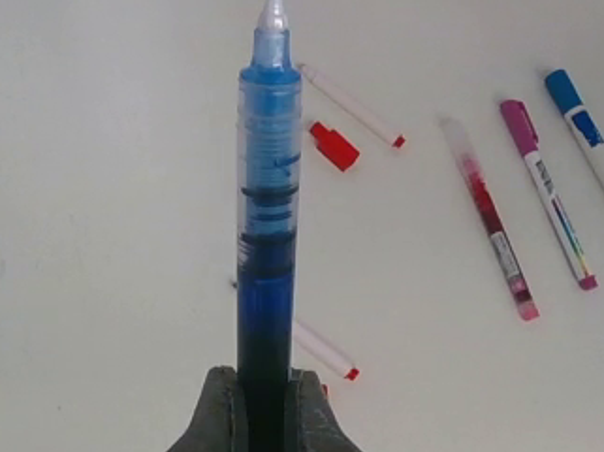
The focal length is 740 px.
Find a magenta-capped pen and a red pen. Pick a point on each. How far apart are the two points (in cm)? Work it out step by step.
Magenta-capped pen: pixel (546, 189), depth ≈ 48.6 cm
Red pen: pixel (490, 219), depth ≈ 46.9 cm
Difference across the image ≈ 4.8 cm
Depth difference = 48.6 − 46.9 = 1.7 cm
Total distance = √(difference across the image² + depth difference²) = √(4.8² + 1.7²) = 5.1 cm
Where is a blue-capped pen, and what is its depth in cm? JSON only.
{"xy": [599, 159], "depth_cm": 50.5}
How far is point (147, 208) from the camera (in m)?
0.423
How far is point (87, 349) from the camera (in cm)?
38.8
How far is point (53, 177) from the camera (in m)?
0.415
